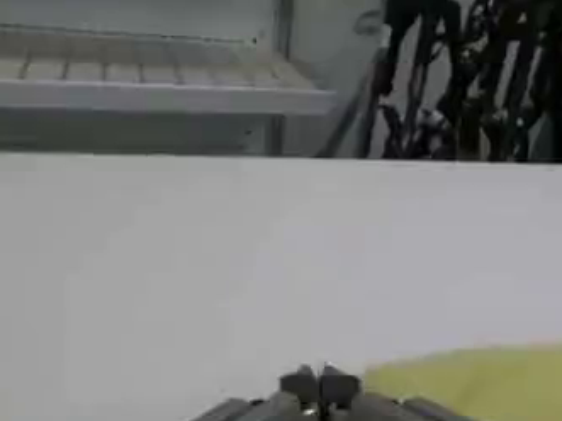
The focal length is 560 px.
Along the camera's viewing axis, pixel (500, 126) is 121 cm out.
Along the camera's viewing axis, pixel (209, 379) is 23 cm out.
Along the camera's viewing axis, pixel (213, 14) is 118 cm out.
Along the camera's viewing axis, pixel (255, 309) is 28 cm out.
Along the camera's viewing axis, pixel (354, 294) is 30 cm out.
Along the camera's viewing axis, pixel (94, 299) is 27 cm out.
